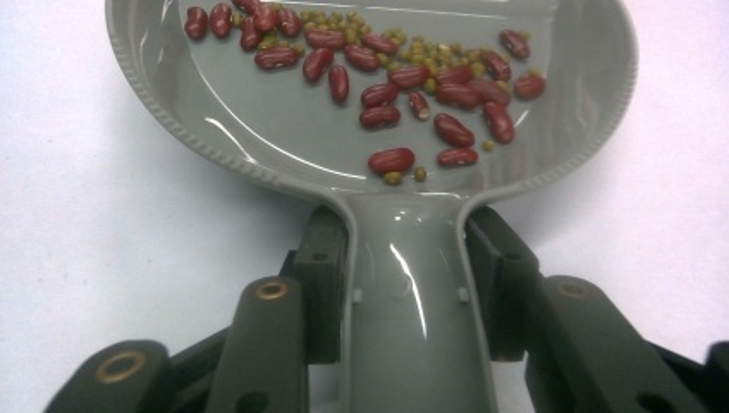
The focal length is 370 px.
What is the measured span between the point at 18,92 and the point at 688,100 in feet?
0.899

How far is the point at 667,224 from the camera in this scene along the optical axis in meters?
0.131

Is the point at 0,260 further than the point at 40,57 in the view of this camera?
No

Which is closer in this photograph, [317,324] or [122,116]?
[317,324]

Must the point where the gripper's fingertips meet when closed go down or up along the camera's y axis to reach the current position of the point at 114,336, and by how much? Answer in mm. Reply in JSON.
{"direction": "down", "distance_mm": 28}

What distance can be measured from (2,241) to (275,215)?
0.084 meters

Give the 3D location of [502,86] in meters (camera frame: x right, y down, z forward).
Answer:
(0.052, -0.045, 0.141)

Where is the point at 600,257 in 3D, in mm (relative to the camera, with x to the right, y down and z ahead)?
(78, 17, 123)

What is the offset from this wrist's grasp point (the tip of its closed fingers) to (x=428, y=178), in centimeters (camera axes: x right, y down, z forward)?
(1.1, -1.6, 0.4)

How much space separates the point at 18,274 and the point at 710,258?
218 millimetres

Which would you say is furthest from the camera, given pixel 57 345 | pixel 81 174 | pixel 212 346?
pixel 81 174

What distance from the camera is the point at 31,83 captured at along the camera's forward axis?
0.142m

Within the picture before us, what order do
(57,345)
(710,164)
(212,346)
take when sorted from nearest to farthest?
1. (212,346)
2. (57,345)
3. (710,164)

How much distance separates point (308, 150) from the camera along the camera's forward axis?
0.381ft

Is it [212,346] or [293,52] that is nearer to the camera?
[212,346]

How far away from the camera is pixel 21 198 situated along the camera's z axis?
4.68 inches

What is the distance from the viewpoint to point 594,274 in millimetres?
119

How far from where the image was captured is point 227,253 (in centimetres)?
11.4

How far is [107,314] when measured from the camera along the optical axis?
0.104 m

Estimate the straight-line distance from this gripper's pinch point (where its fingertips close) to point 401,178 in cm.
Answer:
1.7

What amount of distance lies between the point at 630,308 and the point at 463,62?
0.104 metres

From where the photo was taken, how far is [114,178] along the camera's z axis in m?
0.125

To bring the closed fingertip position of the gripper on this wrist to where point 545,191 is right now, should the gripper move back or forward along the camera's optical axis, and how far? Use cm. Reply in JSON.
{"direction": "forward", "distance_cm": 2.0}

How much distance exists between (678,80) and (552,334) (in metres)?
0.174

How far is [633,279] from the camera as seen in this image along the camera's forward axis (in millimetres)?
119

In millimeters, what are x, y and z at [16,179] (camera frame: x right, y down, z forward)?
(-115, -9, 122)

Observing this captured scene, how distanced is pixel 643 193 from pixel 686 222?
0.64 inches
